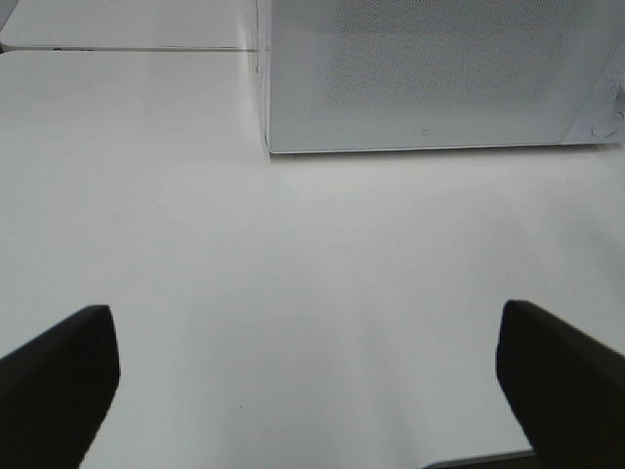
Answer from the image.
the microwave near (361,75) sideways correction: Right: 5.5 cm
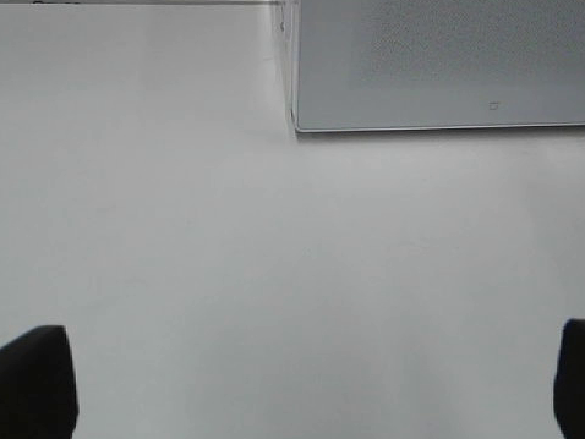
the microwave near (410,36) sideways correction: Right: 7.4 cm
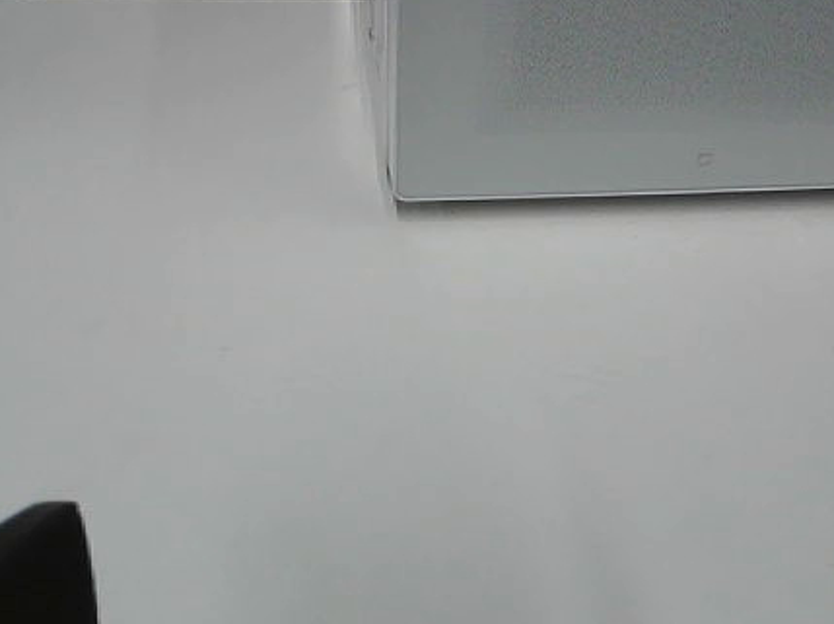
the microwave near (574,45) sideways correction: Right: 5.2 cm
